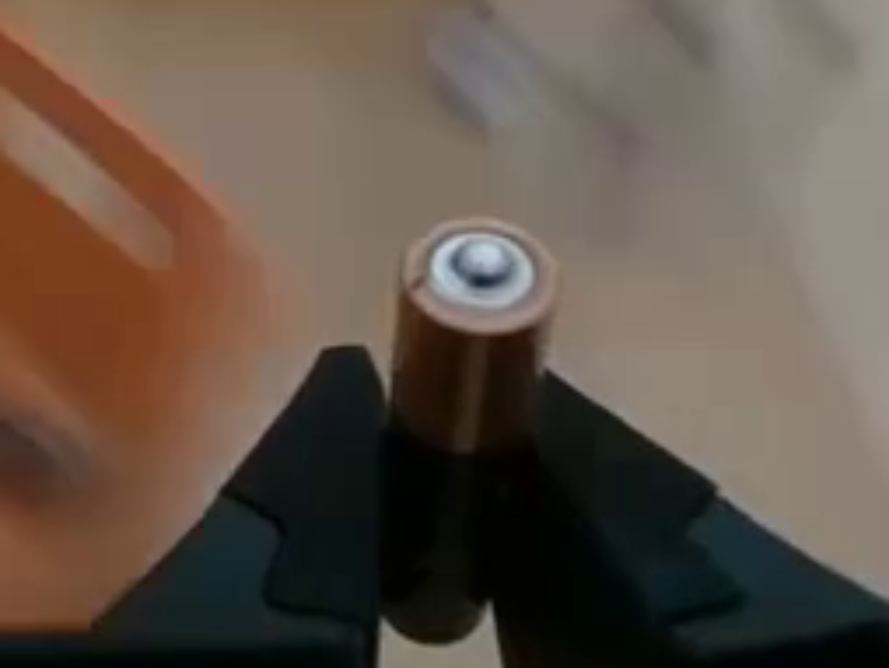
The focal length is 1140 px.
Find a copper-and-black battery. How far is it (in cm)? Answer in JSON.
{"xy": [474, 313], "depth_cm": 7.8}
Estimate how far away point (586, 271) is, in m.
0.289
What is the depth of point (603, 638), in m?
0.064
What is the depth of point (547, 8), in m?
0.377
